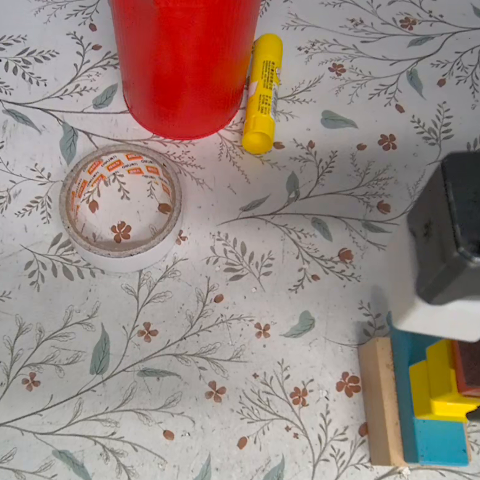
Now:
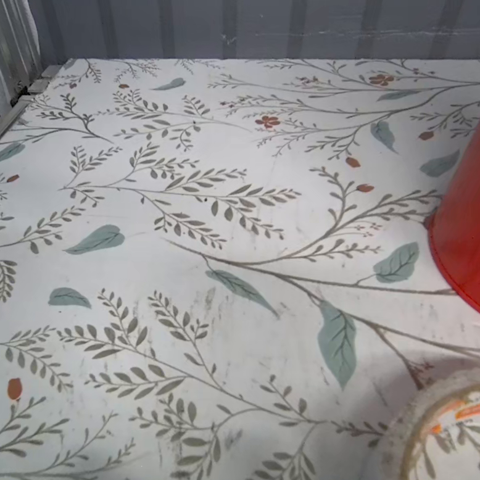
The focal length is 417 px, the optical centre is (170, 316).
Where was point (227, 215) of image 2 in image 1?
[14, 71]
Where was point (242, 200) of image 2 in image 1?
[23, 60]
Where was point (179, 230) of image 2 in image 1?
out of view
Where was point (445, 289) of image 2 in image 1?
[125, 110]
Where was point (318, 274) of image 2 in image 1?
[63, 107]
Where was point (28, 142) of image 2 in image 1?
out of view
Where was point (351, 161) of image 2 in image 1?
[92, 26]
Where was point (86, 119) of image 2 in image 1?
out of view
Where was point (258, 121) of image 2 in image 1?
out of view
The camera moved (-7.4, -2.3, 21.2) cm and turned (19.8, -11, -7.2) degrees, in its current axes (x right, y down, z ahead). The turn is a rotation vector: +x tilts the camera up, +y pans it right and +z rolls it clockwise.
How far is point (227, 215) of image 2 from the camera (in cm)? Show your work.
Same point in image 1: (14, 71)
Lens distortion: small, but non-square pixels can throw off triangulation
Depth ~ 22.8 cm
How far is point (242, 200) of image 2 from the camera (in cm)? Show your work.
Same point in image 1: (23, 60)
Lens distortion: small, but non-square pixels can throw off triangulation
Depth ~ 23.4 cm
